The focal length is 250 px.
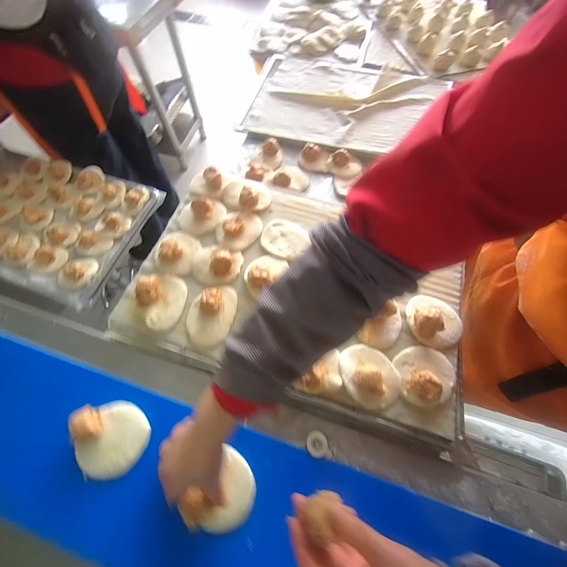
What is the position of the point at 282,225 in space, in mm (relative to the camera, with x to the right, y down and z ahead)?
(-2, -123, 523)

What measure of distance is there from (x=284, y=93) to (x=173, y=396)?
88.1cm

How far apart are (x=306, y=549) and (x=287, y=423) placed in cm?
15.9

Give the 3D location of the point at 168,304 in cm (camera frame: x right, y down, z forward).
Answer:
(-20.8, 3.8, 44.9)

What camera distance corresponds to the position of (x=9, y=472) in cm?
39.8

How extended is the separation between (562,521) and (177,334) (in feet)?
2.158

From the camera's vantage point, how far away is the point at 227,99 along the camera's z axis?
1867mm

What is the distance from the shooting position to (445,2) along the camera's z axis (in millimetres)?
939

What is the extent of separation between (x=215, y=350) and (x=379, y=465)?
306 millimetres

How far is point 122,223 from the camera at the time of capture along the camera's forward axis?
71.5 centimetres

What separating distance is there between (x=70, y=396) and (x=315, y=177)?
2.458 ft

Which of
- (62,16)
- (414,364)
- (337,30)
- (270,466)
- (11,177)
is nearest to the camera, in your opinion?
(414,364)

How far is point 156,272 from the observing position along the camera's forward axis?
0.471 meters

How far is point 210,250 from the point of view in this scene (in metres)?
0.494

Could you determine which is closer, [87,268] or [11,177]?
[87,268]

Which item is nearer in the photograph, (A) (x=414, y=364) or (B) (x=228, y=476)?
(B) (x=228, y=476)

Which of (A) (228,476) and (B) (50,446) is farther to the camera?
(B) (50,446)

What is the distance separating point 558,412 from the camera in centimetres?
38.5

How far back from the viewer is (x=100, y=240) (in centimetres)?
70.5

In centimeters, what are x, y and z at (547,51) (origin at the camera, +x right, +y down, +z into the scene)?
(13.8, -12.1, 13.0)

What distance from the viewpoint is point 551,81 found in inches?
5.38

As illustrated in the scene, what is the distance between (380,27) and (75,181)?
120.0 cm

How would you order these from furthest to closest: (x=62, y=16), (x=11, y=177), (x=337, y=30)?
(x=337, y=30)
(x=11, y=177)
(x=62, y=16)
